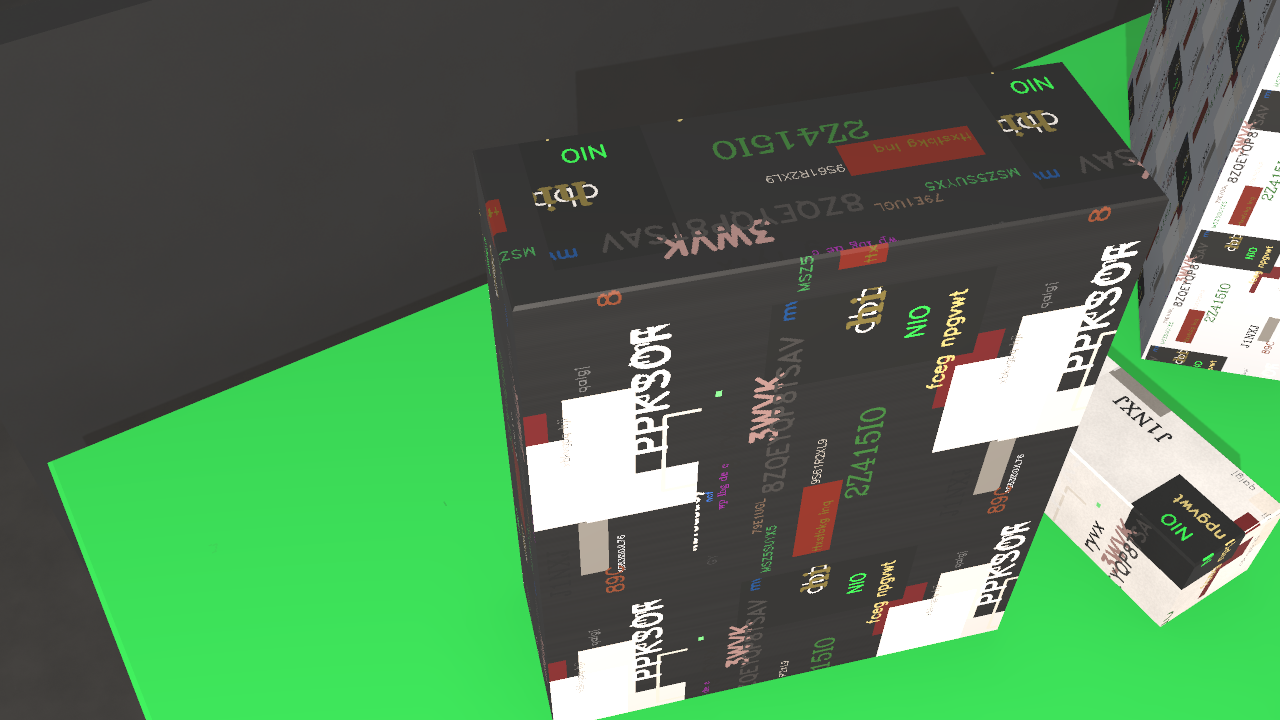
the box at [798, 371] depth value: 33.0 centimeters.
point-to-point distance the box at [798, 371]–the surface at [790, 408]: 1.4 centimeters.
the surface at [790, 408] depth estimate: 34.1 centimeters.
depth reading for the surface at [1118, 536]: 46.7 centimeters.
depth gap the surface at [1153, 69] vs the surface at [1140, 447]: 15.3 centimeters.
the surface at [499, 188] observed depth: 31.7 centimeters.
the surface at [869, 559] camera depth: 40.8 centimeters.
